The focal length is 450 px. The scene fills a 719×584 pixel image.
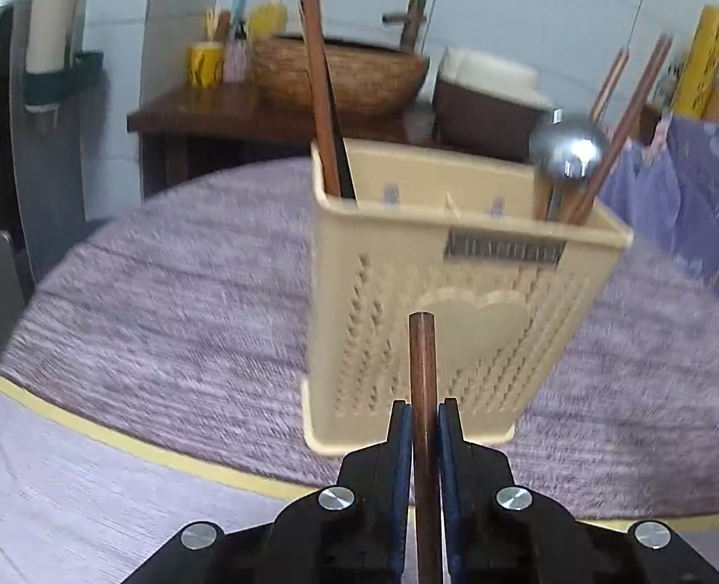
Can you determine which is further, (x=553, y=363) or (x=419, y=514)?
(x=553, y=363)

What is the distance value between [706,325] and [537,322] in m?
0.383

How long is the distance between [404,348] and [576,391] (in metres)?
0.187

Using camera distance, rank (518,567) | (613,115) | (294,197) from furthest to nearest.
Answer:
(613,115) → (294,197) → (518,567)

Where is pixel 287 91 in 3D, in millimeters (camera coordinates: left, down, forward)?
(146, -379, 784)

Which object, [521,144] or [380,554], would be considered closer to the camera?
[380,554]

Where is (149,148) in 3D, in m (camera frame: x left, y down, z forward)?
(0.466, -0.308, 0.864)

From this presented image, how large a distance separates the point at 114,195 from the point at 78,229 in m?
0.116

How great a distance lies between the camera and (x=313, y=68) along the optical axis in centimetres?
17.0

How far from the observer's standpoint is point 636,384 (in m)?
0.319

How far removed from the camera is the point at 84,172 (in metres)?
0.862

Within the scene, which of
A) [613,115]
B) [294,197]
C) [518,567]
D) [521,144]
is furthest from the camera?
[613,115]

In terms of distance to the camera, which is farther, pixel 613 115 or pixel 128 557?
pixel 613 115

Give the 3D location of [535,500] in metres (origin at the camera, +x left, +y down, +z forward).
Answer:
(-0.031, 0.039, 0.071)

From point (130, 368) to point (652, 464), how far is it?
0.368 metres

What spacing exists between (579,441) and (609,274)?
0.144m

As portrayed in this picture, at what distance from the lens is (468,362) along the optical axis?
0.209 m

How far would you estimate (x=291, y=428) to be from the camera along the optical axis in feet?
0.833

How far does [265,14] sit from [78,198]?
63.2cm

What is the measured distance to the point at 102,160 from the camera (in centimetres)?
85.1

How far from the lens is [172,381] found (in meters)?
0.266

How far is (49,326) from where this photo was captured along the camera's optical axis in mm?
279

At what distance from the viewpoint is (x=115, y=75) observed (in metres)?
0.743
